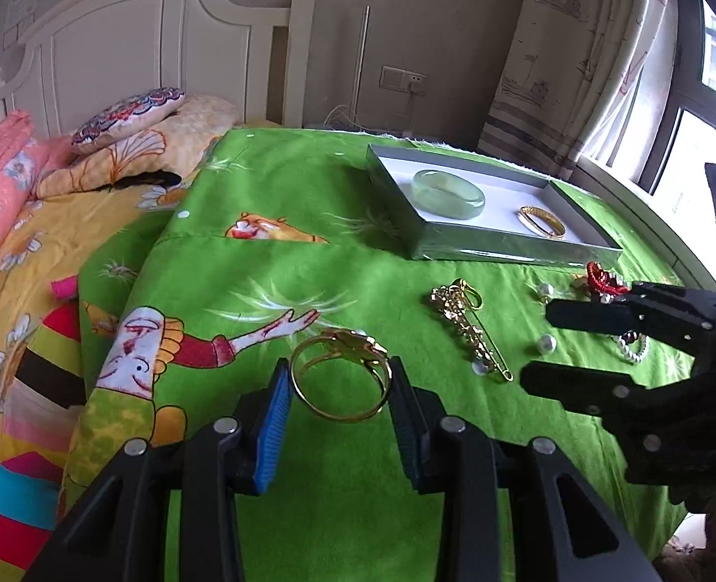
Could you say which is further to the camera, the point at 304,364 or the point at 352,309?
the point at 352,309

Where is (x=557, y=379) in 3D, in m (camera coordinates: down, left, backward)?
(0.038, -0.086, -0.110)

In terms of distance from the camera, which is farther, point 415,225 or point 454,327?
point 415,225

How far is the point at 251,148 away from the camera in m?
0.348

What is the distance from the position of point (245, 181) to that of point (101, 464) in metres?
0.265

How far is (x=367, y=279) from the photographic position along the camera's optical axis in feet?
0.658

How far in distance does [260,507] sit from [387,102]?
1188mm

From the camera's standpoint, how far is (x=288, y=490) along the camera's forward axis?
0.105 m

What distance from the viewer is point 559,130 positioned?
2.264 ft

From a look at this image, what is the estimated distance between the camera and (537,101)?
0.700 m

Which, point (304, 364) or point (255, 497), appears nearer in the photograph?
point (255, 497)

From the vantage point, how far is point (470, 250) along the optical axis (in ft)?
0.745

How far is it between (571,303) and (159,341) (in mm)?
223

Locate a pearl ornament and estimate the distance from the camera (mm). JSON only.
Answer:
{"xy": [341, 383], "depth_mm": 147}

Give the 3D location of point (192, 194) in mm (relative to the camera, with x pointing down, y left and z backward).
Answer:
(-89, 149, -243)

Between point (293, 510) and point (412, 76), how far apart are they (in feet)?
3.980

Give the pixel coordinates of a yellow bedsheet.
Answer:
[39, 262]

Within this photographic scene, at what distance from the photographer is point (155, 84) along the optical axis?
737mm

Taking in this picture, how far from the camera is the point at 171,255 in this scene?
18.5 centimetres

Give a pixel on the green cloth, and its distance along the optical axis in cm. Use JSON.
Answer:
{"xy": [321, 514], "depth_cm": 10.0}
